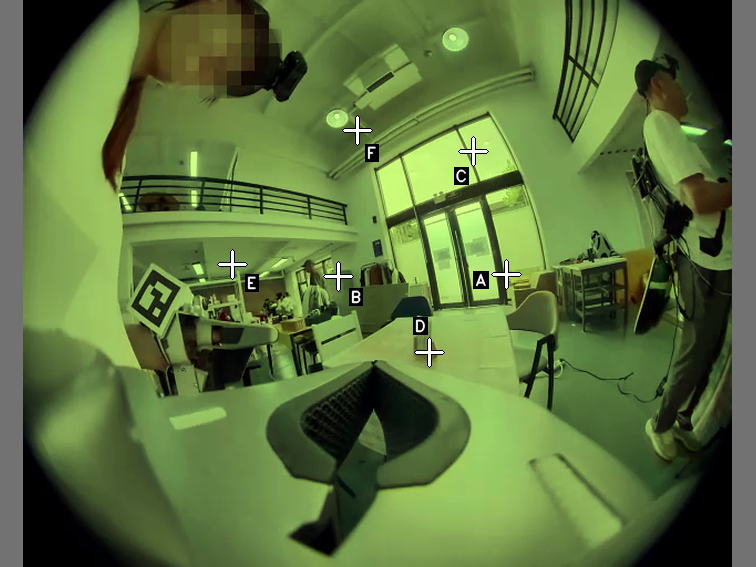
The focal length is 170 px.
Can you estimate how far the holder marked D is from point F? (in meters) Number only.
6.14
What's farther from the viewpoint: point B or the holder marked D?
point B
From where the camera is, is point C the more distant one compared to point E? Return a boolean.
False
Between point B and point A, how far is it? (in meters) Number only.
4.47
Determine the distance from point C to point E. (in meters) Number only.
7.74
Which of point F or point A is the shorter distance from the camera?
point A
